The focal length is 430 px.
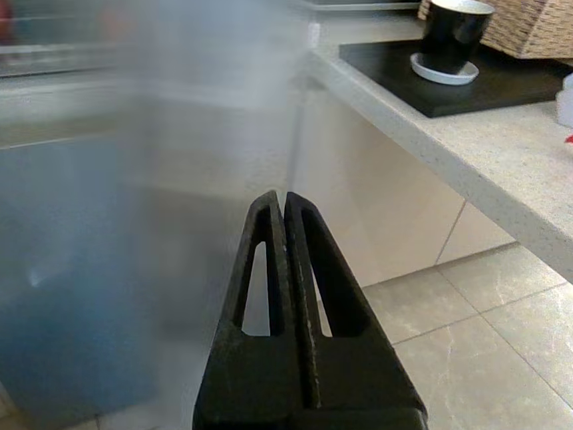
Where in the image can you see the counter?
[511, 165]

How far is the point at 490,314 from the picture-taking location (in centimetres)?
138.5

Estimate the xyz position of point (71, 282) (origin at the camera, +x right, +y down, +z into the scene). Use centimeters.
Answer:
(-35.0, 11.0, 66.6)

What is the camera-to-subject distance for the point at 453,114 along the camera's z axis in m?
0.57

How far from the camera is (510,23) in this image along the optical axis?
722 mm

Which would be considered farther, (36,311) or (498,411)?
(498,411)

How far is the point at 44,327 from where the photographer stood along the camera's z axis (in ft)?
2.29

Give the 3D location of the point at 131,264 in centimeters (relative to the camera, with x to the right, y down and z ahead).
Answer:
(-26.2, 8.4, 70.4)

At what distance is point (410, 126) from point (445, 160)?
66 mm

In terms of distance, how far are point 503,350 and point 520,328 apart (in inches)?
4.90

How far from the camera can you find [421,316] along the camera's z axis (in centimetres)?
132.9

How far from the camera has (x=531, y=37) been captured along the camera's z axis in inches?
27.66

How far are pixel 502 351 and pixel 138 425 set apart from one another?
3.373 feet

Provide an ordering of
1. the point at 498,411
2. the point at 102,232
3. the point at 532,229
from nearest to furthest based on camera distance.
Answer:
the point at 532,229 → the point at 102,232 → the point at 498,411

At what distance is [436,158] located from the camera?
0.52 metres

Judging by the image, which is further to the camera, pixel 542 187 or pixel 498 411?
pixel 498 411

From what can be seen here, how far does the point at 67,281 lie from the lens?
0.66 metres

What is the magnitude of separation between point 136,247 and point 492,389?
1.03 m

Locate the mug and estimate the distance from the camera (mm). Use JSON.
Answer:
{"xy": [451, 26], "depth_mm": 616}
